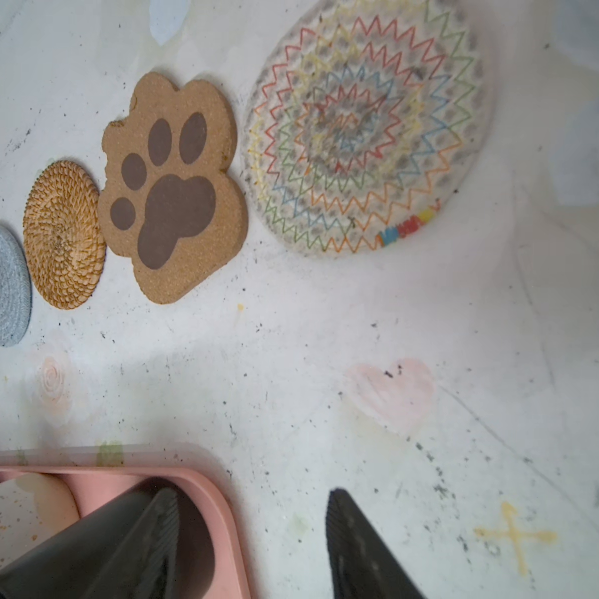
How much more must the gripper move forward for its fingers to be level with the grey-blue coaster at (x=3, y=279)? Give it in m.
0.238m ahead.
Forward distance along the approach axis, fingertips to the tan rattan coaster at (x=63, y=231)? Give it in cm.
Roughly 20.2cm.
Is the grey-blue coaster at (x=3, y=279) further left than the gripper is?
Yes
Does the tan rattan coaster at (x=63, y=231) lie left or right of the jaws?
Looks like left.
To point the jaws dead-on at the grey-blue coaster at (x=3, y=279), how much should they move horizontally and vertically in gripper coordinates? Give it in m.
You'd move 0.230m left and 0.025m down.
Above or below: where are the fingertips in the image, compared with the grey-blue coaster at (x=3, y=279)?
The fingertips appear below the grey-blue coaster at (x=3, y=279) in the image.
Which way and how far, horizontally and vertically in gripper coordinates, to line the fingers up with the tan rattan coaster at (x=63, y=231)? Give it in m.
Go 0.143m left and 0.025m up.
